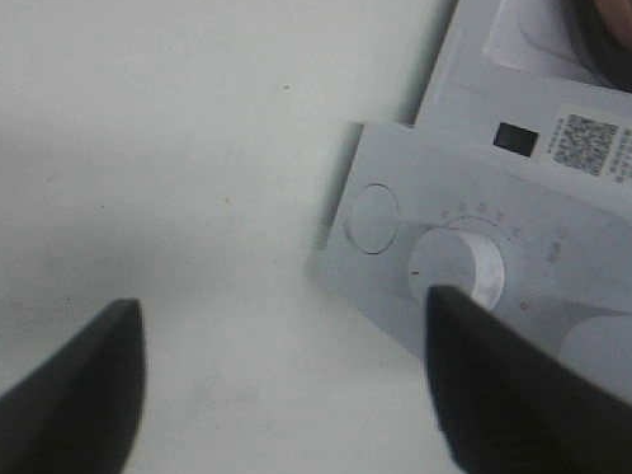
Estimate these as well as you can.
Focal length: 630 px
- Give the lateral move that would center the gripper on the round push button.
- 0.052 m right
- I need the approach-axis distance from the fingertips to the round push button.
- About 0.187 m
